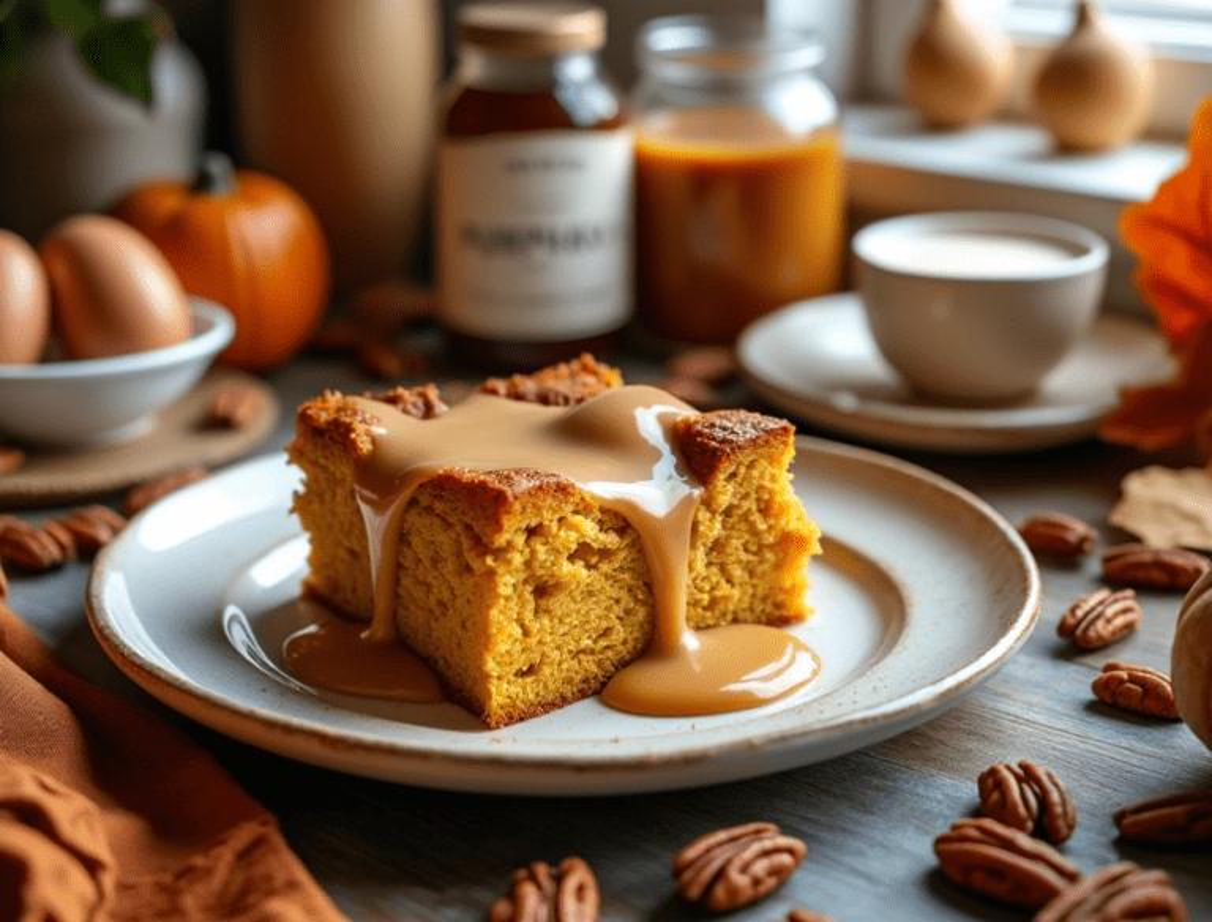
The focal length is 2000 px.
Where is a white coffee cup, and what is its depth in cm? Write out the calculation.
Pixel: (979, 297)
Opposite edges: (862, 297), (1102, 294)
Size in pixels = √((1102 - 862)² + (297 - 294)²) = 240 px
True size ≈ 7.9 cm
Distance from the camera = focal length · true size / size in pixels = 2000 · 7.9 / 240 = 65.8 cm
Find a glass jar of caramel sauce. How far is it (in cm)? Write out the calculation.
Pixel: (733, 177)
Opposite edges: (729, 341), (736, 19)
Size in pixels = √((736 - 729)² + (341 - 19)²) = 322 px
True size ≈ 11.8 cm
Distance from the camera = focal length · true size / size in pixels = 2000 · 11.8 / 322 = 73.3 cm
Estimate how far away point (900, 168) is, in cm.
77.2
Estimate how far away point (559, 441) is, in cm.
53.6
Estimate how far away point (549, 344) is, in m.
0.736
